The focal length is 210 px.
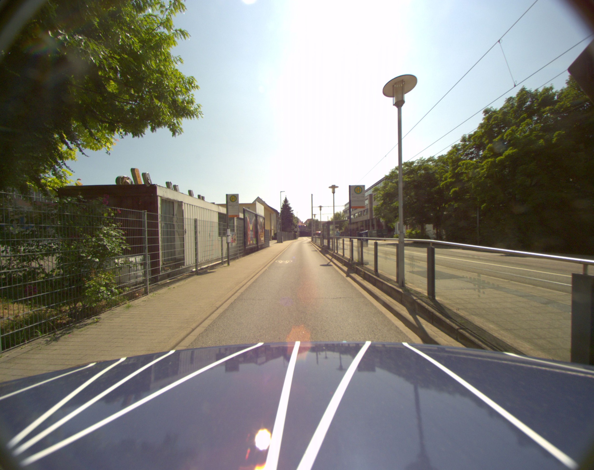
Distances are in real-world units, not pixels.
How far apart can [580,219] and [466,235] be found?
7591 mm

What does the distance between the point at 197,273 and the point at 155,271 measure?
5.12 feet

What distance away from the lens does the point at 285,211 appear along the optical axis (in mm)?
60647

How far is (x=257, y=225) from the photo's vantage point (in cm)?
1772

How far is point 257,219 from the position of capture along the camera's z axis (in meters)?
18.1

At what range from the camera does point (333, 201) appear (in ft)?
45.4

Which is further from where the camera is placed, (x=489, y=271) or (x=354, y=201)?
(x=354, y=201)

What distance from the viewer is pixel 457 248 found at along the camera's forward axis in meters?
20.0

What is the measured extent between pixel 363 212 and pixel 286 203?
3387 centimetres

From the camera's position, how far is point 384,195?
96.8ft

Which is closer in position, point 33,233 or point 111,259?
point 33,233

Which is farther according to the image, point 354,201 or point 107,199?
point 354,201

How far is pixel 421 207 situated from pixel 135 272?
33.1 meters

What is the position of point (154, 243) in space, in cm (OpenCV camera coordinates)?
(-382, 17, 553)

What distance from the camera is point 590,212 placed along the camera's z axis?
14230 mm

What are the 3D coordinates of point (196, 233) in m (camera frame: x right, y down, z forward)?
(-4.18, -0.15, 8.55)

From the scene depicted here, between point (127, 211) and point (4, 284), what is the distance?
12.8 feet

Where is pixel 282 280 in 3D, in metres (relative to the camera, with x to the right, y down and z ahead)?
(-0.57, 1.60, 7.79)

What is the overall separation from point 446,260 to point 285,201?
2099 inches

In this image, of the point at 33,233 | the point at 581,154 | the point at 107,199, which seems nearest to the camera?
the point at 33,233

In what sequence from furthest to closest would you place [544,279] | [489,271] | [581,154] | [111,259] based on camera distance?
[581,154], [489,271], [111,259], [544,279]

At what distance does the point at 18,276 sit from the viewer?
3156 millimetres

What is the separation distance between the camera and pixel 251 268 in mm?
10123
